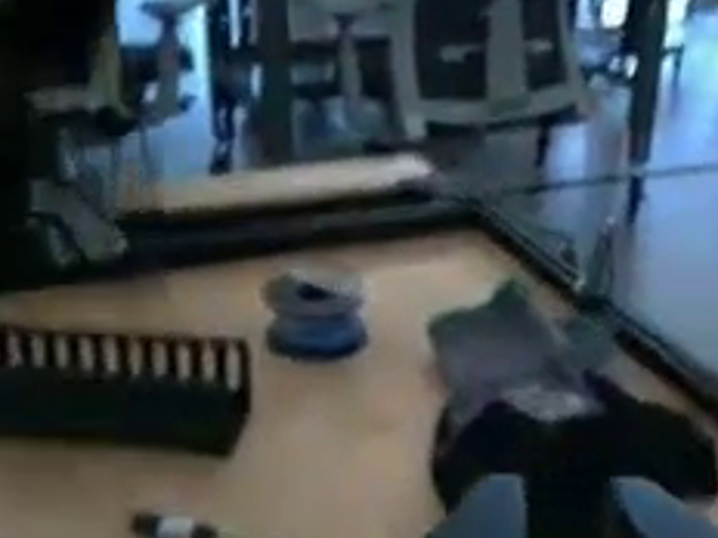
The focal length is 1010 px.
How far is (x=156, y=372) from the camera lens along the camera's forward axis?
0.590 m

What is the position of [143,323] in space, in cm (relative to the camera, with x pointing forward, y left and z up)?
(69.3, 14.1, -3.8)

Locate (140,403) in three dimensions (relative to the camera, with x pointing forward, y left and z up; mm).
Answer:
(557, 116, -74)

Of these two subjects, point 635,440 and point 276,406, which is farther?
point 276,406

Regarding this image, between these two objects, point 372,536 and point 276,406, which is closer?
point 372,536

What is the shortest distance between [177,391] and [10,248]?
232mm

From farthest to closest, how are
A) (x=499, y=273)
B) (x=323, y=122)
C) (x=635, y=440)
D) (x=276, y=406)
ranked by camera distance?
(x=323, y=122)
(x=499, y=273)
(x=276, y=406)
(x=635, y=440)

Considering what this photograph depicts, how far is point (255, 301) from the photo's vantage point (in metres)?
0.728

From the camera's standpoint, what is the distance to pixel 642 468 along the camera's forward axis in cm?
48.9

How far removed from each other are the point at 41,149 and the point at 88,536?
0.329 meters

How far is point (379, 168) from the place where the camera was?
0.948 metres

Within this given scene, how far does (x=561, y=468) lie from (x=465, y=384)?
0.392 ft

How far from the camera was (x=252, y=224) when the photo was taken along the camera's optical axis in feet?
2.645

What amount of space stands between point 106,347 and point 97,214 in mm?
182

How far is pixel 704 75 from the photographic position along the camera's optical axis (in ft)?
14.370

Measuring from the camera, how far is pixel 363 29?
2349 millimetres

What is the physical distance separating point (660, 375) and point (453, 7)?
67.00 inches

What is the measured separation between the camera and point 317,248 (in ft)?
2.648

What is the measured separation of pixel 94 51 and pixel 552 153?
3224 millimetres

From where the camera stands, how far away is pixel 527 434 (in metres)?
0.507

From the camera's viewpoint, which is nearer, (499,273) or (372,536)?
(372,536)

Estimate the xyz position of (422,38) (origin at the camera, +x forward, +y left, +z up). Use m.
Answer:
(2.215, -0.143, 0.490)

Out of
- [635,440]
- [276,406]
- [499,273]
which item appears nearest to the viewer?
[635,440]
